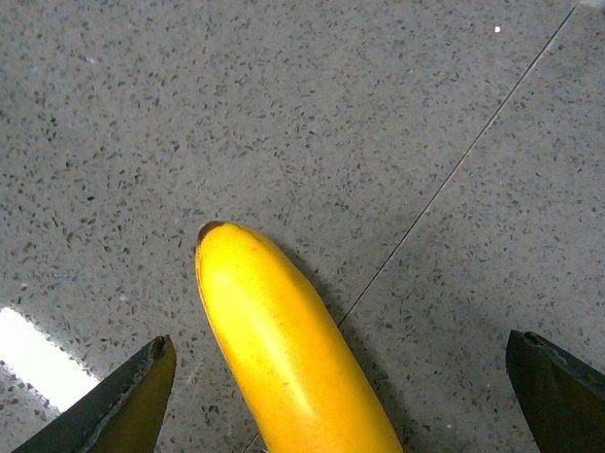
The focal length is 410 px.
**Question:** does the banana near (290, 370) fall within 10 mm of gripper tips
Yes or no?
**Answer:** No

